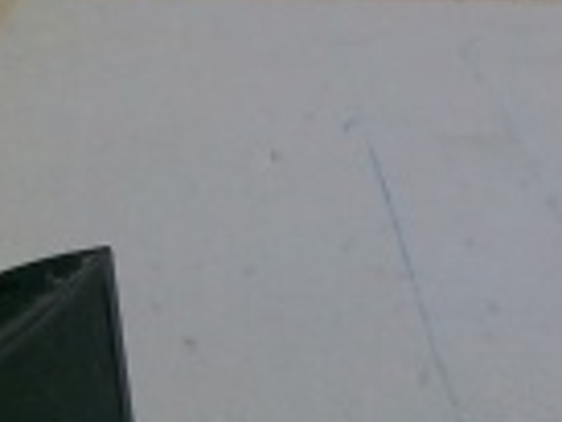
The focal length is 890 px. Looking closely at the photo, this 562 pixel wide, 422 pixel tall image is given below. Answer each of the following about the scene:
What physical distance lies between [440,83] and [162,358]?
0.174m

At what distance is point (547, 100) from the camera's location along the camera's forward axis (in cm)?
34.0

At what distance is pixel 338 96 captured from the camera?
33.9 cm

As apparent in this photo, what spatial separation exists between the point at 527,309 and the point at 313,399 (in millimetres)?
67

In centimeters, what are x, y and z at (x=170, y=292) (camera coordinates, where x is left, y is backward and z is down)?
(2.8, -24.9, 2.2)

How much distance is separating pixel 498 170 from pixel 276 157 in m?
0.075

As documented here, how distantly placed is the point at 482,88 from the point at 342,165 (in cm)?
8.1

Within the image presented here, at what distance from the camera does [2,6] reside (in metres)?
0.445

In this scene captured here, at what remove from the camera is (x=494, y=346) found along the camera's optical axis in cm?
22.8

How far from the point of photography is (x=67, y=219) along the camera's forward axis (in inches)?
10.88

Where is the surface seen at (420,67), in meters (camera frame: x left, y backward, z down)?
(-0.057, -0.360, -0.058)

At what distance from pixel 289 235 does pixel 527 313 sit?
0.074m

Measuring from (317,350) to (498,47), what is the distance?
20.2 centimetres

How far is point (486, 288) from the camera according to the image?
9.72 inches

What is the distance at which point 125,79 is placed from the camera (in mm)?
346

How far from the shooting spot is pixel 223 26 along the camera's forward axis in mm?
386

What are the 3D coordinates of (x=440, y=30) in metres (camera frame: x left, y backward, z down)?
(-0.071, -0.390, -0.080)

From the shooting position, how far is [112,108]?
32.9cm
